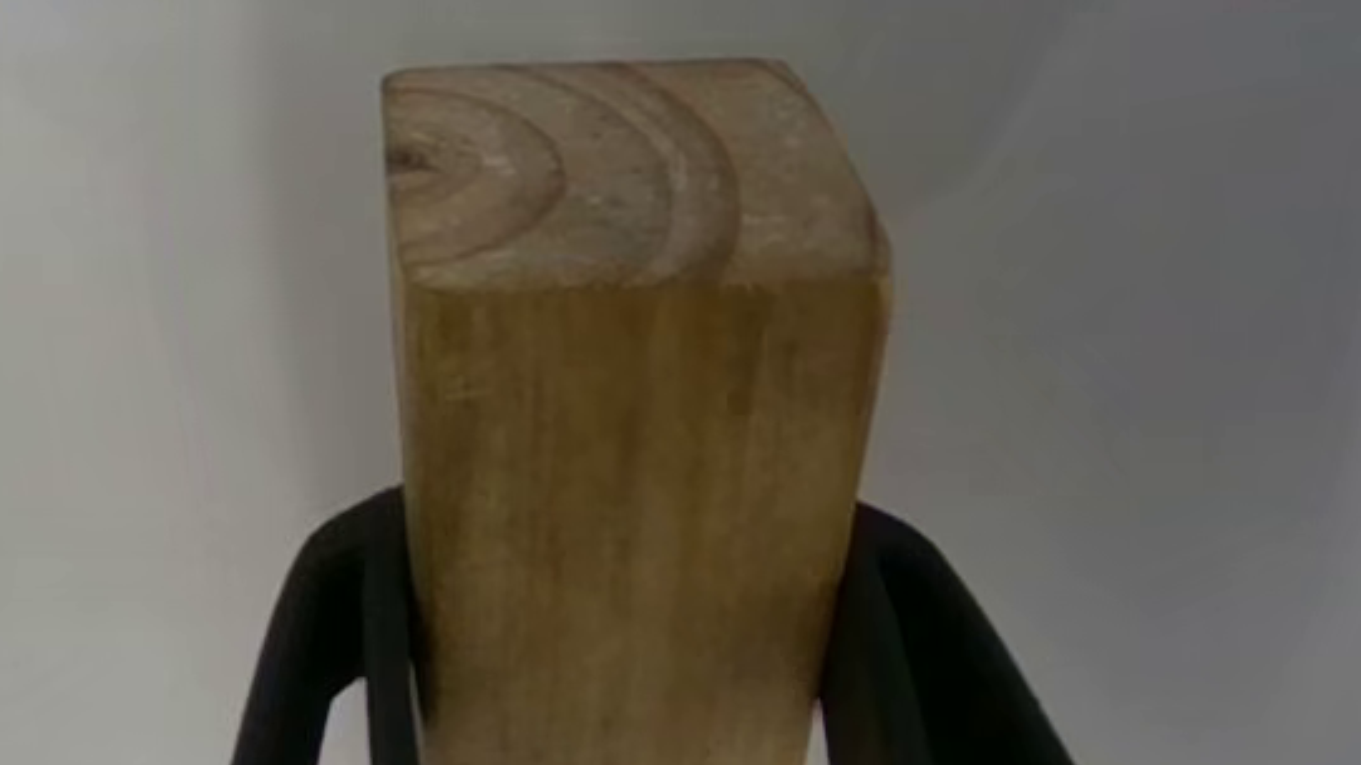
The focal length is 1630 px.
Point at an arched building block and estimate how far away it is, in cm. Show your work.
Pixel: (627, 444)
Edges: (406, 500), (861, 475)
Apparent size = √((861 - 406)² + (500 - 475)²) = 456 px
True size ≈ 2.9 cm
Distance = focal length × true size / apparent size = 1630 × 2.9 / 456 = 10.4 cm
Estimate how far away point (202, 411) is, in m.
0.148
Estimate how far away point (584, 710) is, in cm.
11.4
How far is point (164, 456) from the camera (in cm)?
15.1
